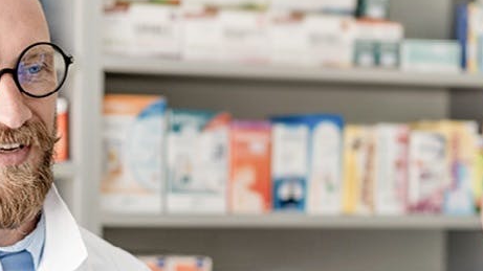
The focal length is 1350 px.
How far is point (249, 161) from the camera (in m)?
3.320
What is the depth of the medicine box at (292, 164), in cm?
335.9
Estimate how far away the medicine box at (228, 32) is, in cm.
327.0
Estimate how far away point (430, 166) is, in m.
3.490
